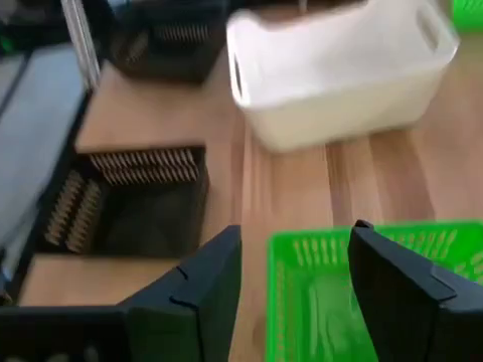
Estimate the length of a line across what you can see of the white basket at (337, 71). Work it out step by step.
Real size ≈ 18.7 cm
Edge pixels: (231, 83), (446, 65)
Size in the image = √((446 − 231)² + (83 − 65)²) = 216 px
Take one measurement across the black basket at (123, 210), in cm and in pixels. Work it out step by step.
Real size ≈ 10.5 cm
Edge pixels: (121, 152), (121, 255)
Size in the image = 255 − 152 = 103 px
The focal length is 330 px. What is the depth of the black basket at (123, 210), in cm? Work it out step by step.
Depth = focal length × real size / size in the image = 330 × 10.5 / 103 = 33.6 cm
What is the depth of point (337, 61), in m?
0.407
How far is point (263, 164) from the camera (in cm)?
35.0
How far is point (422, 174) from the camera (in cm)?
30.9
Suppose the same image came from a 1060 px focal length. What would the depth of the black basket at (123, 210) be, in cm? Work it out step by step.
Depth = focal length × real size / size in the image = 1060 × 10.5 / 103 = 108.1 cm
